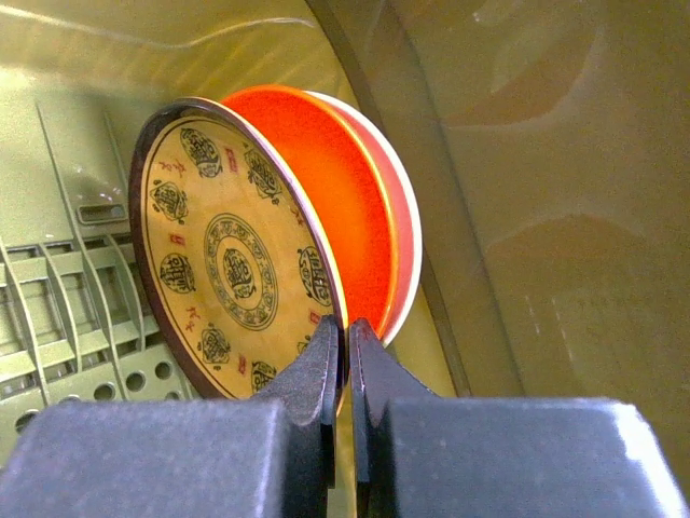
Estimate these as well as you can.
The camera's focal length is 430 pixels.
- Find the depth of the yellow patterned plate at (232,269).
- 18.0 cm.
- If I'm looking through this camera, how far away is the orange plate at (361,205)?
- 17.3 cm.
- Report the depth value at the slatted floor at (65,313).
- 20.1 cm.
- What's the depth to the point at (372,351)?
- 10.8 cm.
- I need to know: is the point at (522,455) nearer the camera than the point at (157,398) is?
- Yes.
